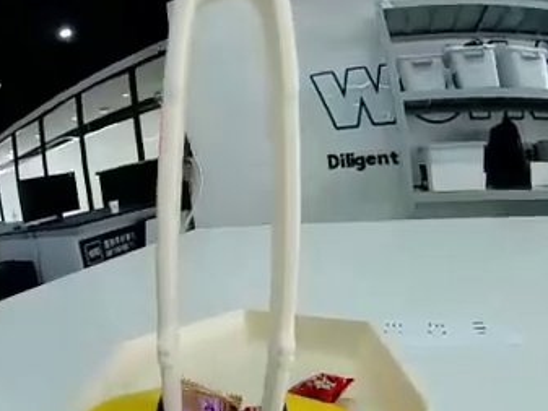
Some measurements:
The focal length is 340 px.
Question: How far off is point (327,56) from whoever took this picture?
Answer: 2.38 m

Question: What depth does the camera see the container near (392,392) at?
Answer: 0.17 m

Question: I want the one farther from the camera, point (197,72) or point (400,13).
Answer: point (197,72)

Question: Estimate the distance between the camera and point (371,12).
Answer: 2.22 m

